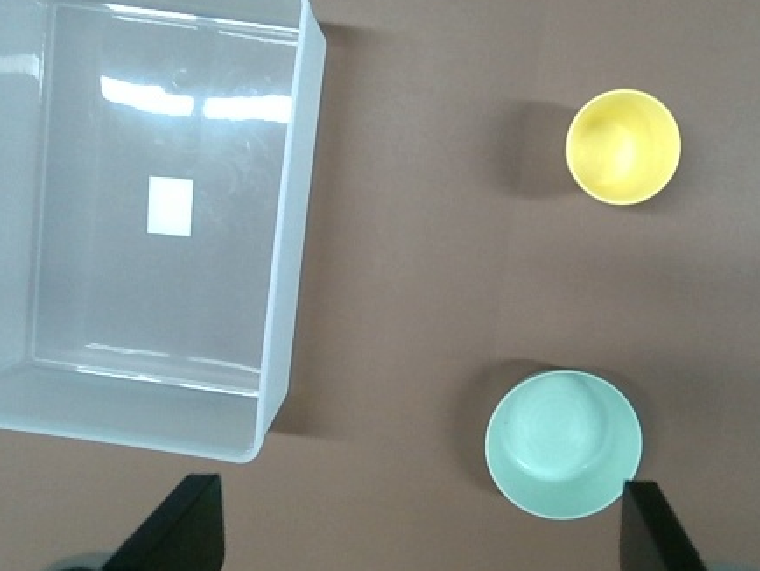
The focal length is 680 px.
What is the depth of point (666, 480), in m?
0.568
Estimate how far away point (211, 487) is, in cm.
14.6
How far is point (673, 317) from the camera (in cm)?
55.2
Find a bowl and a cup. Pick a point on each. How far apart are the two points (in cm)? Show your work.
Bowl: at (562, 444), depth ≈ 56.7 cm
Cup: at (624, 146), depth ≈ 53.3 cm
Offset in the image plane ≈ 24.7 cm
Depth offset = 56.7 − 53.3 = 3.4 cm
Distance = √(offset in the image plane² + depth offset²) = √(24.7² + 3.4²) = 24.9 cm
